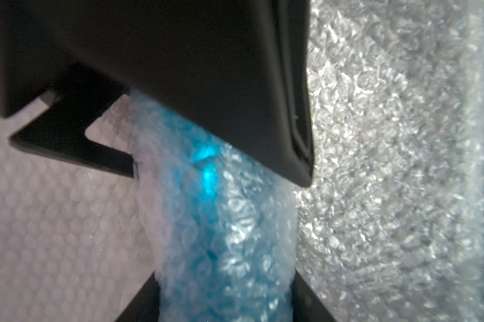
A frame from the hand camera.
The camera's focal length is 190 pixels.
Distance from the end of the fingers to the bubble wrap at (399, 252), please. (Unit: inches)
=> roughly 3.8 in
